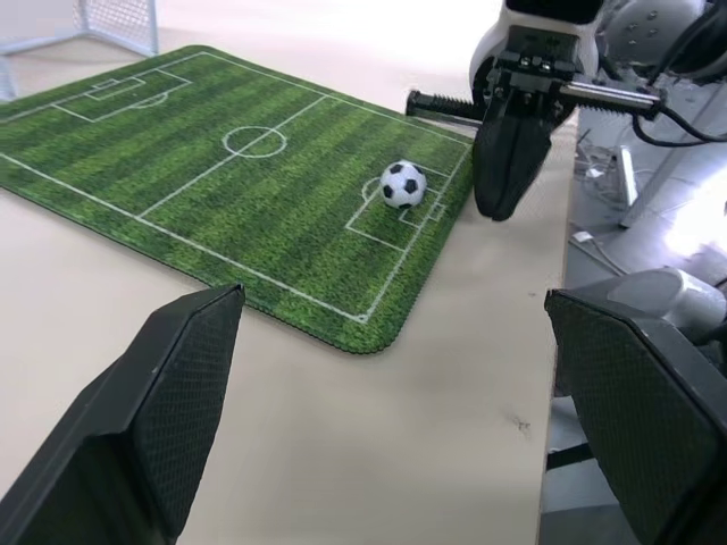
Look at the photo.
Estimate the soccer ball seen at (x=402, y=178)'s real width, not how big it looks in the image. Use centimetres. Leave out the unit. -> 2.2
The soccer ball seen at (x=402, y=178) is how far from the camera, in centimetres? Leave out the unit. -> 21.4
